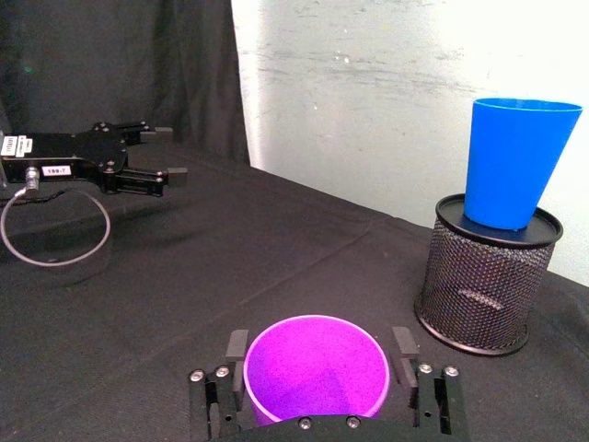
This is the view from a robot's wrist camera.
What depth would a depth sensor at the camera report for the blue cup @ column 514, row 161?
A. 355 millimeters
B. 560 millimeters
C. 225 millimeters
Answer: C.
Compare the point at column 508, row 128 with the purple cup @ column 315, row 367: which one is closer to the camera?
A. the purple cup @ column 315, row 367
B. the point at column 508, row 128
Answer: A.
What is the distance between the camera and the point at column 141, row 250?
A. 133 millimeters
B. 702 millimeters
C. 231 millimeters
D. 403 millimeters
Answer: D.
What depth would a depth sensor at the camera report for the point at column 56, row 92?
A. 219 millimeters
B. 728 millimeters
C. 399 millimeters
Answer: B.
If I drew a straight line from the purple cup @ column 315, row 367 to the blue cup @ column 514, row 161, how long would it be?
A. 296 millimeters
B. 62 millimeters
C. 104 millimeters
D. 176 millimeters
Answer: D.
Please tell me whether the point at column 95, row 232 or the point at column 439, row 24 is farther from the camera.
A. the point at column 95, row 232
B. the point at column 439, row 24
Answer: B.
